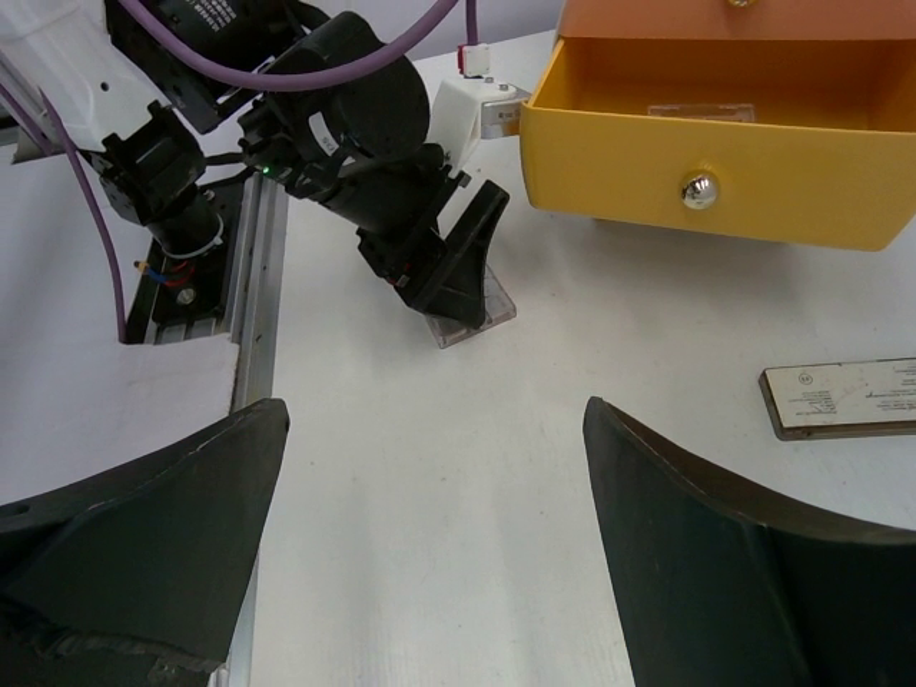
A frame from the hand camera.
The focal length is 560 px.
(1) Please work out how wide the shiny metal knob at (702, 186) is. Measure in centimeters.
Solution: 1.9 cm
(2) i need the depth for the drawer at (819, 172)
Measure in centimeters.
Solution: 29.8 cm
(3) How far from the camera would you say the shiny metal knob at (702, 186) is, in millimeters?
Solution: 320 mm
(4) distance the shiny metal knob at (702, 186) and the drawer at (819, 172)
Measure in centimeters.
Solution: 5.8 cm
